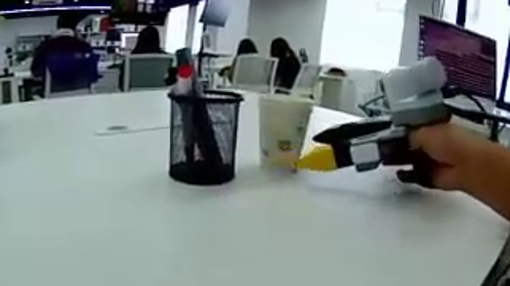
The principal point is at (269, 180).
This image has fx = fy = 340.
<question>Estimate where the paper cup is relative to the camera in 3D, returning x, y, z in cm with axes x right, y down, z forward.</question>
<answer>0.6, -8.1, 41.1</answer>
